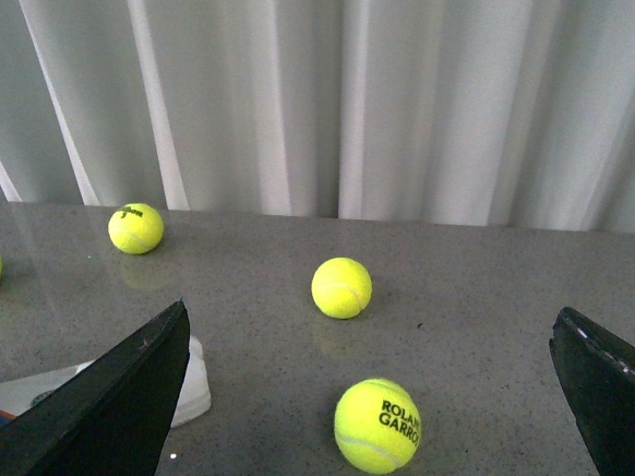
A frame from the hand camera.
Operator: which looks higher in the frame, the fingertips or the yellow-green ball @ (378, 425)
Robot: The fingertips are higher in the frame.
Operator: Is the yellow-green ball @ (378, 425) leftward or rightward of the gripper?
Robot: Easy: right.
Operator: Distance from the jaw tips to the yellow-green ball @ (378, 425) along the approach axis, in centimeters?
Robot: About 12.2 cm.
